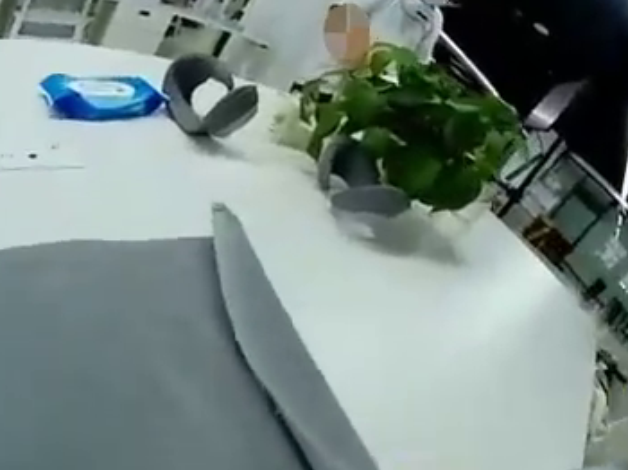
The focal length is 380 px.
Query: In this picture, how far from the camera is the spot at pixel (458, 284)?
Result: The range from the camera to the spot at pixel (458, 284) is 0.59 m.
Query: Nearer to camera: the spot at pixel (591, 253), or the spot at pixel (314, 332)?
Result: In the comparison between the spot at pixel (591, 253) and the spot at pixel (314, 332), the closer to the camera is the spot at pixel (314, 332).
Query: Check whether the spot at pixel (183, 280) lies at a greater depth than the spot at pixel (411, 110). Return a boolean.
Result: false
